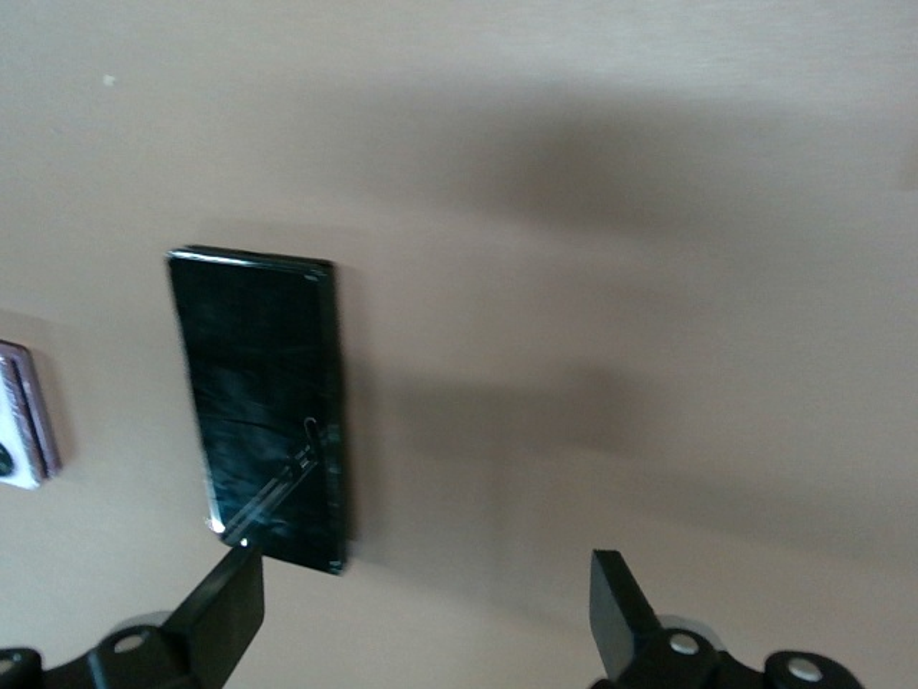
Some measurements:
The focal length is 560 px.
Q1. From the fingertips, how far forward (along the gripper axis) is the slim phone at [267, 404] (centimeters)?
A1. roughly 8.3 cm

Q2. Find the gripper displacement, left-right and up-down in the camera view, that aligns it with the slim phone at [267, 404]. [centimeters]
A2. left by 7.6 cm; up by 3.2 cm

